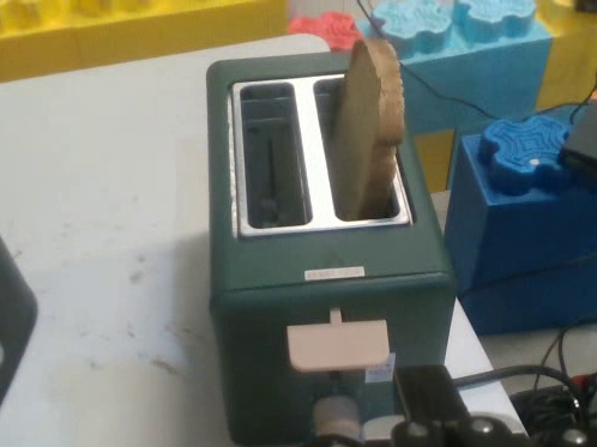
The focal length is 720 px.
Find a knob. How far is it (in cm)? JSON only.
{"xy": [338, 418], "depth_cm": 42.1}
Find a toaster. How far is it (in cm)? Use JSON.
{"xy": [321, 293], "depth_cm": 35.5}
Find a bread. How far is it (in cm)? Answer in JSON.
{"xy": [369, 126], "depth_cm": 39.8}
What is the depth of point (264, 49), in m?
0.775
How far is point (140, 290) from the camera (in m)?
0.564
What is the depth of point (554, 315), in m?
1.169
